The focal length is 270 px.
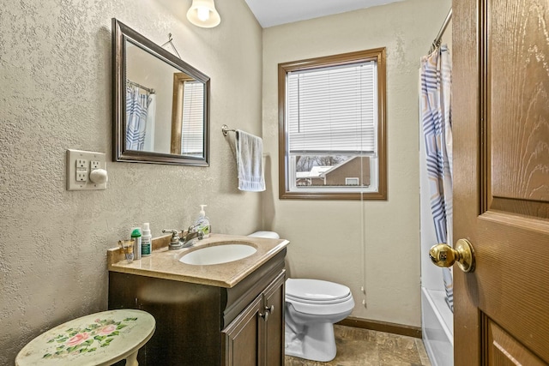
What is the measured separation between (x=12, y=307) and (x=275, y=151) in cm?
189

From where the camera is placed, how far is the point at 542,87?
1.36 ft

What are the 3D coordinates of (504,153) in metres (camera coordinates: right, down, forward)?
(0.42, -0.05, 0.49)

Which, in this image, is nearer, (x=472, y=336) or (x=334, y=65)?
(x=472, y=336)

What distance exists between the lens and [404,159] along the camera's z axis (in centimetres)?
206

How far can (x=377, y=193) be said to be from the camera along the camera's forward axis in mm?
2117

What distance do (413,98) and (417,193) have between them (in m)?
0.71

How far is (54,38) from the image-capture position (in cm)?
85

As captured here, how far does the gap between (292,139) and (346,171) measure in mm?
539

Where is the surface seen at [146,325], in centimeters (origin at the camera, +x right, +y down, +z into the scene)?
(-37, 42, 80)

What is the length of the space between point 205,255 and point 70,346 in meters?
0.67

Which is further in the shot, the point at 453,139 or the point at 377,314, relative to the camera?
the point at 377,314

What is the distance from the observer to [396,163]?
2074mm

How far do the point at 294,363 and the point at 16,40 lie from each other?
2.01m

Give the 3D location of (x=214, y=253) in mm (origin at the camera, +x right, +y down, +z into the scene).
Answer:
(-301, 355, 1377)

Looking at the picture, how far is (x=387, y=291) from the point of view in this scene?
209 cm

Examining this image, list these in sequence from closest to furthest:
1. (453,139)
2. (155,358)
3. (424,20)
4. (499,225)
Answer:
(499,225) < (453,139) < (155,358) < (424,20)

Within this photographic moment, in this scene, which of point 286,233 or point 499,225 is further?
point 286,233

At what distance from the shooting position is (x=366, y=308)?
2.13m

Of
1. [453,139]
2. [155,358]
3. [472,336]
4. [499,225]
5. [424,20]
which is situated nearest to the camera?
[499,225]

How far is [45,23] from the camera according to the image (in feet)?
2.72

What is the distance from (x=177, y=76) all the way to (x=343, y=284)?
6.16ft

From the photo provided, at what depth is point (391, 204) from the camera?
6.82 ft
